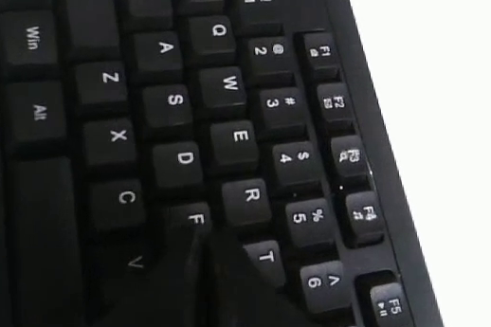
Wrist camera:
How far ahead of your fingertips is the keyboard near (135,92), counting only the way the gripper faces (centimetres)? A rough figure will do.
Roughly 4 centimetres

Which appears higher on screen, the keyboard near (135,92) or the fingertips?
The keyboard near (135,92)

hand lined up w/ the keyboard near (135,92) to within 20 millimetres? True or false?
False

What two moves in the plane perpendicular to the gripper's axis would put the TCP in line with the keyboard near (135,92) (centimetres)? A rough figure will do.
Left 2 centimetres; up 4 centimetres

